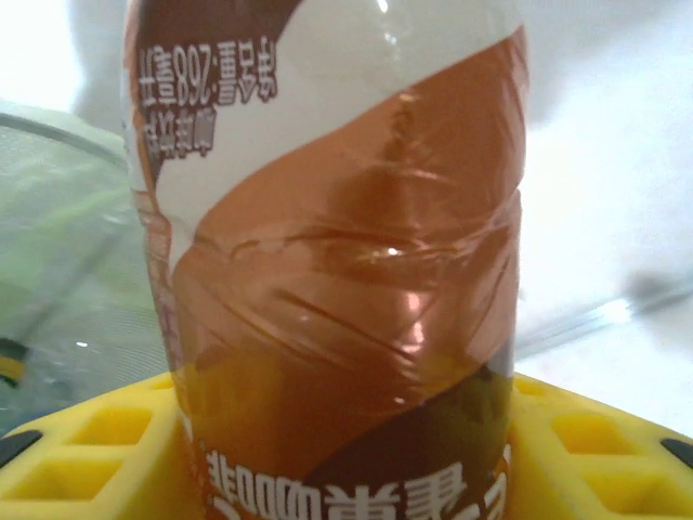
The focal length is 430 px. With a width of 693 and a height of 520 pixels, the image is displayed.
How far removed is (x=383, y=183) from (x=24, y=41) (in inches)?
18.43

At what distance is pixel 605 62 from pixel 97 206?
0.456m

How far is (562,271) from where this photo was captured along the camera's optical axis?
26.06 inches

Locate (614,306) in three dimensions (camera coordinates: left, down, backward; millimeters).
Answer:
(-472, 84, -736)

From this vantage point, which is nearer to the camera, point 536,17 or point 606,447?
point 606,447

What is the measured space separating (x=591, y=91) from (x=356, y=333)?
476mm

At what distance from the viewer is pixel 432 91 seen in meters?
0.053

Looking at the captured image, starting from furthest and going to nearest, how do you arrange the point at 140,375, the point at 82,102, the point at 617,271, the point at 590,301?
the point at 590,301 > the point at 617,271 > the point at 82,102 > the point at 140,375

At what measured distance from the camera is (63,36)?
0.369 meters

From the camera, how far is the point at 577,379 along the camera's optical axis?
753 mm

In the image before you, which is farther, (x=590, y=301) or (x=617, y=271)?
(x=590, y=301)

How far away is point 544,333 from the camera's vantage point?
803mm

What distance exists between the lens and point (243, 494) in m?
0.057

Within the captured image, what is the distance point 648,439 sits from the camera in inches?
2.49

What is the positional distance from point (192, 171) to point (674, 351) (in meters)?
0.835

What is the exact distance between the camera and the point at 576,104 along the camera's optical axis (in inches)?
16.98

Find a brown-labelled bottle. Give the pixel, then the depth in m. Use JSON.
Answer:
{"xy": [347, 271], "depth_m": 0.052}

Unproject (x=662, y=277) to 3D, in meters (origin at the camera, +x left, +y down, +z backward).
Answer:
(-0.518, 0.032, -0.685)
